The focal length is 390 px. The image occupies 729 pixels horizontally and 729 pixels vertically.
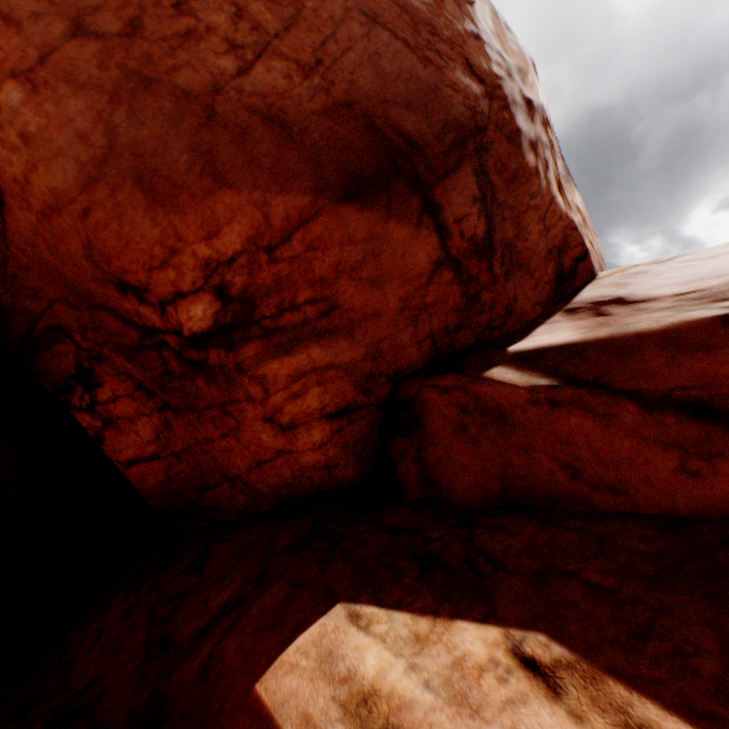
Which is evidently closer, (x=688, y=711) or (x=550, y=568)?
(x=688, y=711)

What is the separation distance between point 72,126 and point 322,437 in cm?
477

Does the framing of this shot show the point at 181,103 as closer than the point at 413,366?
Yes

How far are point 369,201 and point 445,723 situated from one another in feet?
17.0

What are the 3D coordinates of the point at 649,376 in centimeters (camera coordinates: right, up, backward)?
(337, -14, -464)

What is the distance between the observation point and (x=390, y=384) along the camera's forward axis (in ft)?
20.4

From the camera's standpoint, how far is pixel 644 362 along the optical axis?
186 inches

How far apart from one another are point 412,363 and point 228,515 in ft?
12.9

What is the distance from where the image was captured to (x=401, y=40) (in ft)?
17.2

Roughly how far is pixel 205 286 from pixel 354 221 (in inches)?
80.4

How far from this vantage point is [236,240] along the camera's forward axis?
15.2ft

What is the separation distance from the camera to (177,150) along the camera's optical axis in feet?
14.8

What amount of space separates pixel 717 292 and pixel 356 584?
608 centimetres

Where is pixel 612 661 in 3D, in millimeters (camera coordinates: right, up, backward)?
(1829, -2198, -2902)

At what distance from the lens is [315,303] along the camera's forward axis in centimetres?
500

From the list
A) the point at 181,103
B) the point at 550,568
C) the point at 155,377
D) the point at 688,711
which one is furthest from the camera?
the point at 155,377

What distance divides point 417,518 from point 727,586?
277 centimetres

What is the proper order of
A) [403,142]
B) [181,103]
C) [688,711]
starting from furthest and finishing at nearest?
[403,142]
[181,103]
[688,711]

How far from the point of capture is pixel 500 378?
5.27 meters

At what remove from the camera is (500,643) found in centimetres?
318

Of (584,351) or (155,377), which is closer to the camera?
(584,351)

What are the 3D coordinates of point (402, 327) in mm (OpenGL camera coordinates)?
(576, 561, -5895)

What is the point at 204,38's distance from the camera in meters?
4.80
